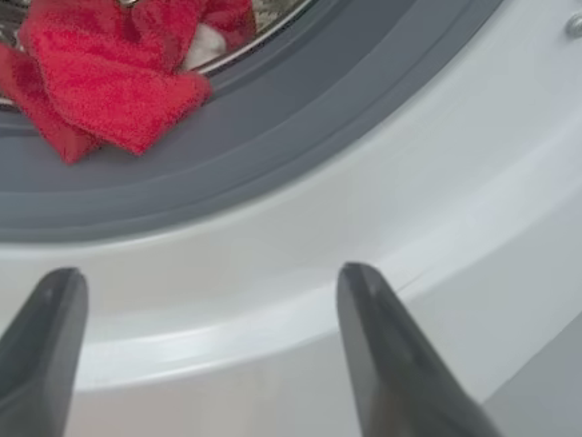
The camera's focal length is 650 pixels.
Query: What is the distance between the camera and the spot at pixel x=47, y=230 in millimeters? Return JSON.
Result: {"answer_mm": 247}
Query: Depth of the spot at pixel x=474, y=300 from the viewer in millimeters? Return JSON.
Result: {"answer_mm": 305}
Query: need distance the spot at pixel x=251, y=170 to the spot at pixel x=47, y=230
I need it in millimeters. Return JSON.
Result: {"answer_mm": 83}
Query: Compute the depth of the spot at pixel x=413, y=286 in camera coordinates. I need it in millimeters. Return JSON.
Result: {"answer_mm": 292}
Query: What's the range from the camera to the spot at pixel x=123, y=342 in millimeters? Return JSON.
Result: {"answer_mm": 296}
